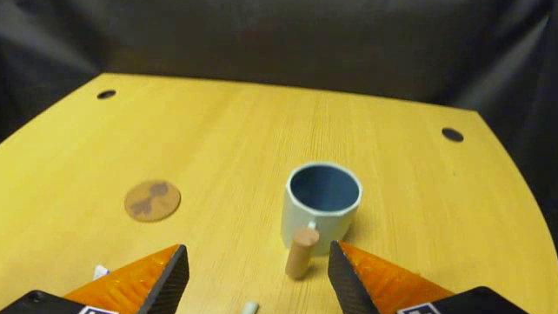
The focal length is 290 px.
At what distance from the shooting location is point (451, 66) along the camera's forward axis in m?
0.55

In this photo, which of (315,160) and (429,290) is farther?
(315,160)

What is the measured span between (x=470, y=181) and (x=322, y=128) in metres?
0.31

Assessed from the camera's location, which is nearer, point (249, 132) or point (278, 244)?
point (278, 244)

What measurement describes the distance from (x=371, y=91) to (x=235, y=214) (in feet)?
1.58

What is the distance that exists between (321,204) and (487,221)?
28.5 centimetres

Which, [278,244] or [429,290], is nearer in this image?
[429,290]

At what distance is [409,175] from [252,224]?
0.27 metres

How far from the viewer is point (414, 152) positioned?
48.2 cm

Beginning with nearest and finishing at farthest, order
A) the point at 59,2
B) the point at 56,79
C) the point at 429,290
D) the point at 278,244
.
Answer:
1. the point at 429,290
2. the point at 278,244
3. the point at 59,2
4. the point at 56,79

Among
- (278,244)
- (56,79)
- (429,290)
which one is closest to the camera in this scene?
(429,290)

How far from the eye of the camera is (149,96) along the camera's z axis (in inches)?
24.50

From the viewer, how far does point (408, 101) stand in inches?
25.43

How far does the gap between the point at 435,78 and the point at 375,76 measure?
6.21 inches

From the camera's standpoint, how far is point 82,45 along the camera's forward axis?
0.56 m

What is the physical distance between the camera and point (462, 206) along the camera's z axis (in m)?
0.37

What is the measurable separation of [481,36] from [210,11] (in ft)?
2.16

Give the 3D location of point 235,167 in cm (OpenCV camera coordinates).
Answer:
(-6.9, 2.0, 44.3)

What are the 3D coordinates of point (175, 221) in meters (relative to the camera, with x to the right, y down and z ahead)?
(-0.138, 0.101, 0.349)

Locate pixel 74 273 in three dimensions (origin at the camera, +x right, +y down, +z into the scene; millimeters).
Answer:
(-252, 179, 253)

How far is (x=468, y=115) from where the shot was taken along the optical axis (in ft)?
1.97

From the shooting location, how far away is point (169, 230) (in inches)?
13.21

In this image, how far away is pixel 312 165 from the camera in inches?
12.14
